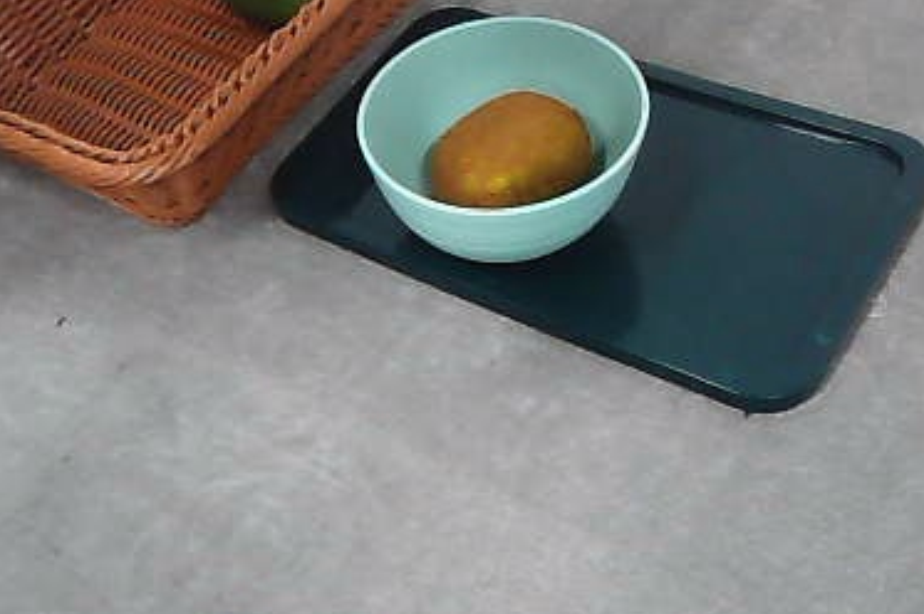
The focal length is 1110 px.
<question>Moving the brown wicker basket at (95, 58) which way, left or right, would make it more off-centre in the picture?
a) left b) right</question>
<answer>a</answer>
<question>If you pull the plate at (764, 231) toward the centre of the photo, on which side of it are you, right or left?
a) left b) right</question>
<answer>a</answer>
